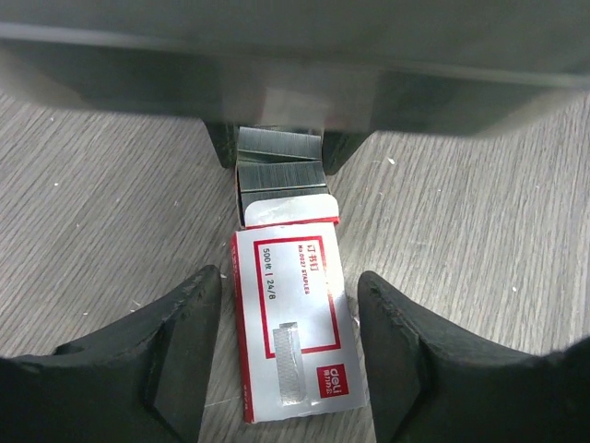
What depth would a depth sensor at the camera report for pixel 367,194? Roughly is fine. 180 mm
Is pixel 133,337 less than 120 mm from the camera? (yes/no) yes
what depth is pixel 268,391 at
Roughly is fine. 132 mm
Give the depth of pixel 319,377 relative to the camera. Roughly is fine. 134 mm
Please report the distance between the lens and pixel 334,310. Roughly is fine. 141 mm
If you measured from the camera, how much farther would pixel 429,274 be than pixel 291,321? Roughly is fine. 30 mm
What is the distance between pixel 291,321 and pixel 367,194, measured point to point? Roughly is fine. 71 mm
Calculate the distance from pixel 334,310 to pixel 429,274. Roughly is fine. 52 mm
